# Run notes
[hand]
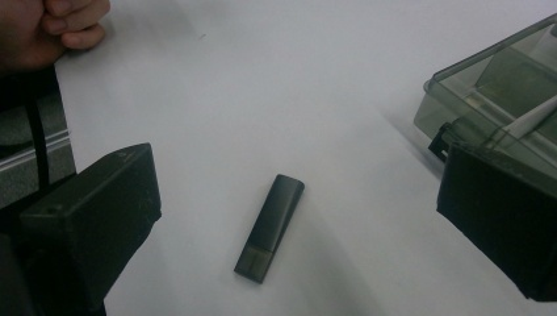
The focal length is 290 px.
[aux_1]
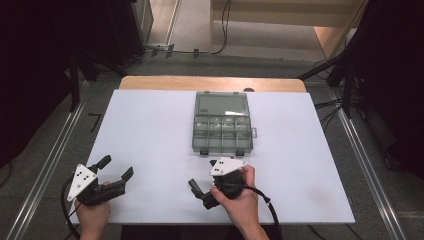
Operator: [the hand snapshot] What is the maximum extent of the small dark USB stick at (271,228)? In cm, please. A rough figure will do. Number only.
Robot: 6
